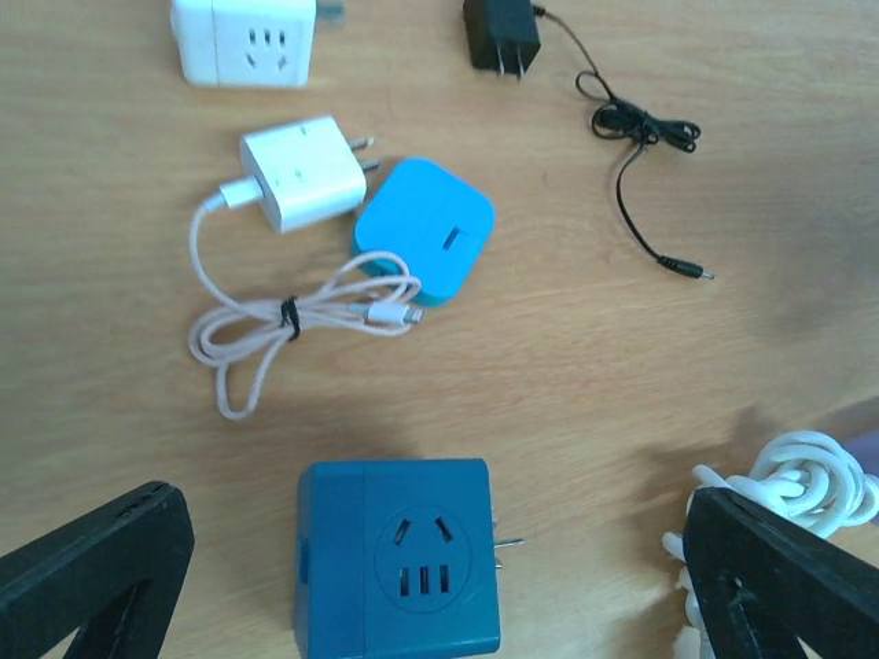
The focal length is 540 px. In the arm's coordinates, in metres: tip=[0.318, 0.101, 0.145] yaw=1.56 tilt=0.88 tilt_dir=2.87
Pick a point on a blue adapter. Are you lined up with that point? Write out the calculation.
Blue adapter: at (394, 534)
Where the gripper would land if lowered straight down: (365, 526)
Offset right in the picture ≈ 0.009 m
Offset up in the picture ≈ -0.002 m
Picture right, in the arm's axes = (cos(yaw), sin(yaw)) = (cos(1.56), sin(1.56)) = (0.011, 1.000)
Picture up, in the arm's axes = (-sin(yaw), cos(yaw)) = (-1.000, 0.011)
Move = offset right × picture right + offset up × picture up = 0.009 × (0.011, 1.000) + (-0.002) × (-1.000, 0.011) = (0.002, 0.009) m
Target = tip + move = (0.318, 0.101) + (0.002, 0.009) = (0.320, 0.110) m
Distance to move = √(0.002² + 0.009²) = 0.009 m
Lined up (within 0.02 m)? 0.009 < 0.02, so yes
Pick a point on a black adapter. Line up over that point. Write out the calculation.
Black adapter: at (501, 26)
Where the gripper would land if lowered straight down: (365, 526)
Offset right in the picture ≈ 0.065 m
Offset up in the picture ≈ 0.267 m
Picture right, in the arm's axes = (cos(yaw), sin(yaw)) = (cos(1.56), sin(1.56)) = (0.011, 1.000)
Picture up, in the arm's axes = (-sin(yaw), cos(yaw)) = (-1.000, 0.011)
Move = offset right × picture right + offset up × picture up = 0.065 × (0.011, 1.000) + 0.267 × (-1.000, 0.011) = (-0.266, 0.068) m
Target = tip + move = (0.318, 0.101) + (-0.266, 0.068) = (0.052, 0.169) m
Distance to move = √((-0.266)² + 0.068²) = 0.275 m
Lined up before moving (within 0.02 m)? 0.275 ≥ 0.02, so no
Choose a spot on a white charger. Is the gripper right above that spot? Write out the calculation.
White charger: at (234, 41)
Where the gripper would land if lowered straight down: (365, 526)
Offset right in the picture ≈ -0.068 m
Offset up in the picture ≈ 0.198 m
Picture right, in the arm's axes = (cos(yaw), sin(yaw)) = (cos(1.56), sin(1.56)) = (0.011, 1.000)
Picture up, in the arm's axes = (-sin(yaw), cos(yaw)) = (-1.000, 0.011)
Move = offset right × picture right + offset up × picture up = -0.068 × (0.011, 1.000) + 0.198 × (-1.000, 0.011) = (-0.199, -0.066) m
Target = tip + move = (0.318, 0.101) + (-0.199, -0.066) = (0.119, 0.035) m
Distance to move = √((-0.199)² + (-0.066)²) = 0.210 m
Lined up (within 0.02 m)? 0.210 ≥ 0.02, so no
